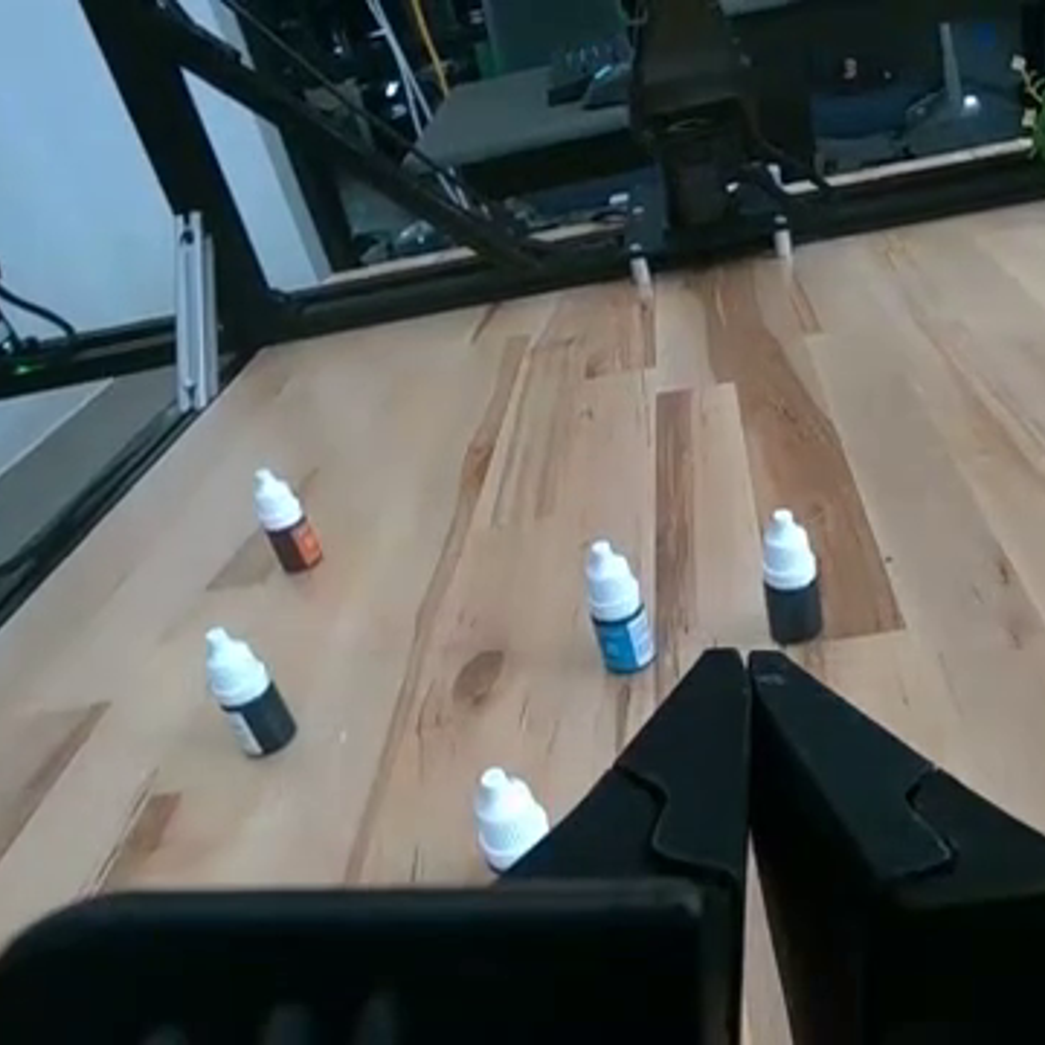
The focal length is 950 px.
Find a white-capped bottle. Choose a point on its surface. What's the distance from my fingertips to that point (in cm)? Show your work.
Where the fingertips would meet: at (738, 688), depth ≈ 10.9 cm
White-capped bottle: at (619, 611), depth ≈ 32.3 cm
Forward = object depth - fingertip depth = 32.3 - 10.9 = 21.4 cm
Right of the fingertips ≈ -1.9 cm
Down from the fingertips ≈ 1.0 cm
Distance = √(forward² + right² + down²) = √(21.4² + (-1.9)² + 1.0²) = 21.5 cm
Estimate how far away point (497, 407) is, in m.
0.56
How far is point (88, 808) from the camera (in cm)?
32.7
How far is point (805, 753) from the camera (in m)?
0.08
